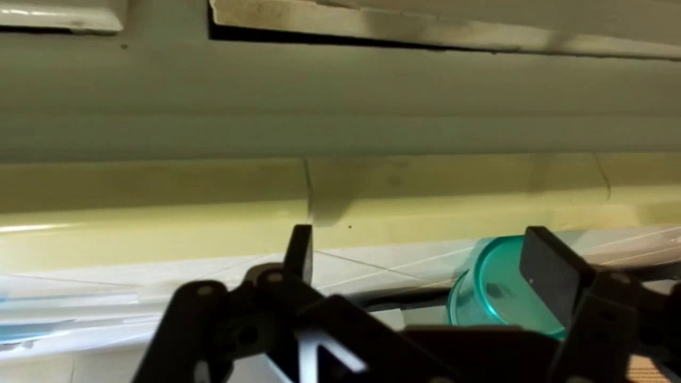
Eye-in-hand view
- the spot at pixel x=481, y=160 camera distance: 0.19 m
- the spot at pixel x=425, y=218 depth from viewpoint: 0.18 m
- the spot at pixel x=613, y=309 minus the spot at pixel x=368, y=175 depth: -0.08 m
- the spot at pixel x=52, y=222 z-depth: 0.14 m
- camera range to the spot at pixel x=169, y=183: 0.15 m
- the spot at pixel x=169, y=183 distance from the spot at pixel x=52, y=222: 0.04 m
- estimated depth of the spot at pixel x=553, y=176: 0.19 m
